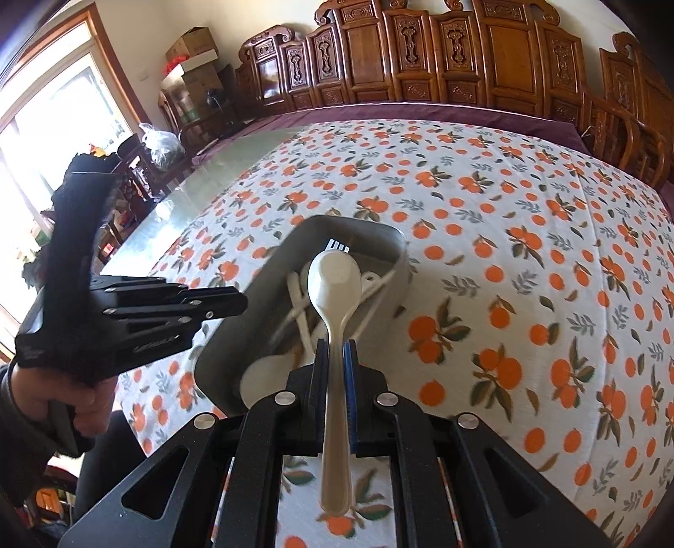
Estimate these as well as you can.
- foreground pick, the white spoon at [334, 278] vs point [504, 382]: white spoon at [334, 278]
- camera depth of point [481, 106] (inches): 31.6
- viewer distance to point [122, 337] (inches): 3.7
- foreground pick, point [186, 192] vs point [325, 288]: point [325, 288]
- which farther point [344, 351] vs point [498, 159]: point [498, 159]
